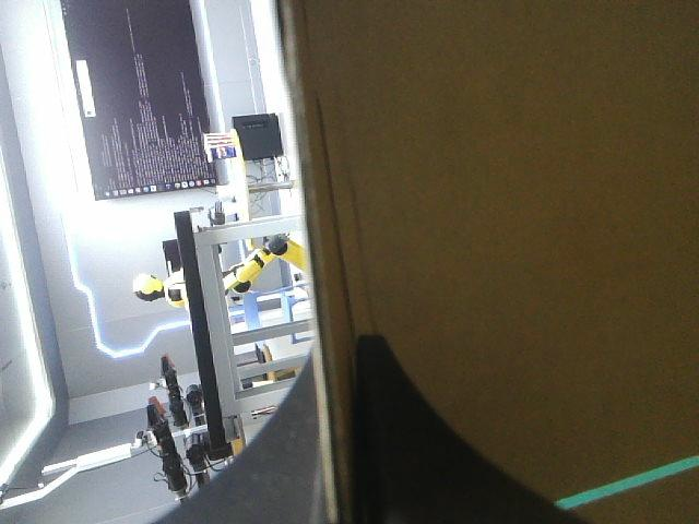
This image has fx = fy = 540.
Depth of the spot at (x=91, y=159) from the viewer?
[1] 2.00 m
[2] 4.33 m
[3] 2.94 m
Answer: 2
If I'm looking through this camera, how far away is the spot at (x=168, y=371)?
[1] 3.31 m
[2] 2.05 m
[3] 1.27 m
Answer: 2
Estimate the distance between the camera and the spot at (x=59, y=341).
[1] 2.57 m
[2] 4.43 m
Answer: 2
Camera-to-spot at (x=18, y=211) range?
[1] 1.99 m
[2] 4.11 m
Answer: 2
